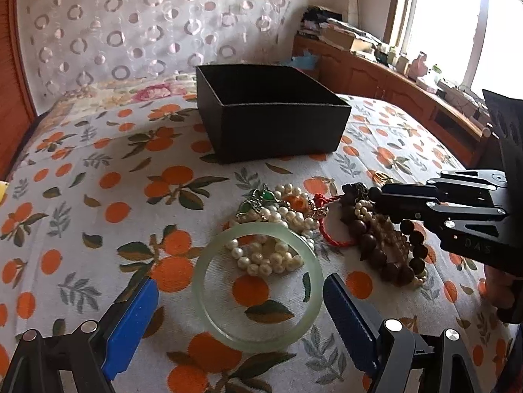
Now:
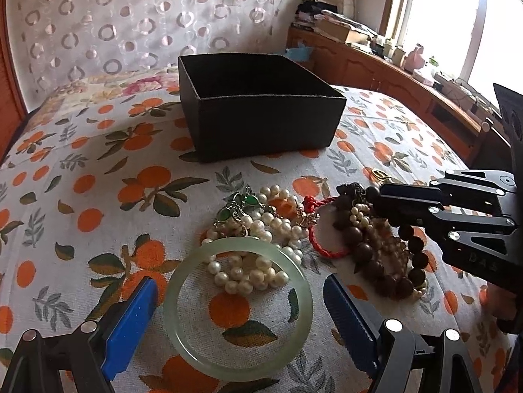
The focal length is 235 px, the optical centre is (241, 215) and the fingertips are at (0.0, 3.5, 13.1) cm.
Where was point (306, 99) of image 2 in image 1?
[315, 107]
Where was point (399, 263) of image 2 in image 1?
[400, 253]
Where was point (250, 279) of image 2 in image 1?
[270, 261]
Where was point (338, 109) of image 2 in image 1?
[344, 117]
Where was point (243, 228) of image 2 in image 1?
[263, 219]
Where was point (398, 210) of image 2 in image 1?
[399, 206]
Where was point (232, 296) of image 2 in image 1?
[253, 278]
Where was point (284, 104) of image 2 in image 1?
[295, 112]
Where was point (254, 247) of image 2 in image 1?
[274, 232]
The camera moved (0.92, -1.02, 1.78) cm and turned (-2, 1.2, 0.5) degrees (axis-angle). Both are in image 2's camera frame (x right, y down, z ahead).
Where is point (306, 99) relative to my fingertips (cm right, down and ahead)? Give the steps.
Match in image 1: (315, 107)
Lens distortion: too large to triangulate
Depth by eye ≈ 15.8 cm
Right of the camera ≈ 5.0 cm
Down from the camera ≈ -8.8 cm
From the fingertips = (right, down, depth) - fingertips = (5.0, -8.8, 15.8) - (0.0, 3.5, 13.1) = (5.0, -12.3, 2.7) cm
Is that point where the fingertips would close? no
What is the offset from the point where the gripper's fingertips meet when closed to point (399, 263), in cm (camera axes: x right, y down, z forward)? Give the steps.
Match in image 1: (400, 253)
Lens distortion: too large to triangulate
Depth by eye ≈ 13.1 cm
Right of the camera ≈ 10.7 cm
Down from the camera ≈ 3.3 cm
From the fingertips = (right, down, depth) - fingertips = (10.7, 3.3, 13.1) - (0.0, 3.5, 13.1) = (10.7, -0.2, 0.0) cm
Is that point where the fingertips would close? no
